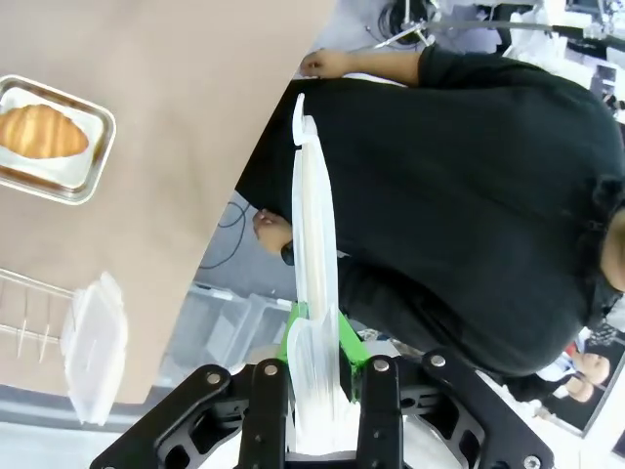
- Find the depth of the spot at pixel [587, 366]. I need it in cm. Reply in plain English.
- The spot at pixel [587, 366] sits about 166.7cm away.
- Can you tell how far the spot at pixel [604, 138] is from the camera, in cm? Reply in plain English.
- 32.7cm, roughly.
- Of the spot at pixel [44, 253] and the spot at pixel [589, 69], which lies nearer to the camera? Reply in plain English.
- Pretty sure it's the spot at pixel [44, 253].
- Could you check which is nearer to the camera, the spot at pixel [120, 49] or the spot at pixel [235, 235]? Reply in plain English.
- It looks like the spot at pixel [120, 49] is nearer.
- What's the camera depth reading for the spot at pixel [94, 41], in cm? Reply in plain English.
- 35.6cm, roughly.
